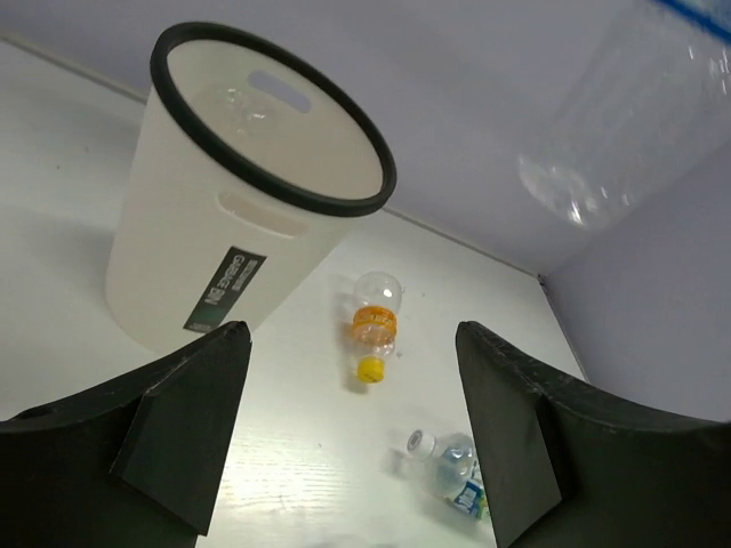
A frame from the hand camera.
So how far away from us is the spot at [535, 346] in this picture? In centimeters, please. Number only.
=> 85.3
depth of the spot at [163, 412]
In centimeters, please. Number only.
=> 8.8
What's the range from the camera to the spot at [286, 219]? In centimeters, please. Number only.
=> 29.6
What's the distance to the spot at [304, 517] from the camera position? In centimeters, please. Number only.
=> 40.5
What's the distance between the spot at [535, 346] and the spot at [159, 54]? In centimeters, please. Number only.
=> 77.7
Given 4.6 cm, is the spot at [87, 432] nearer the camera than that?
=> no
Camera-to-spot at [159, 54] range? In centimeters, please. Number only.
=> 28.1
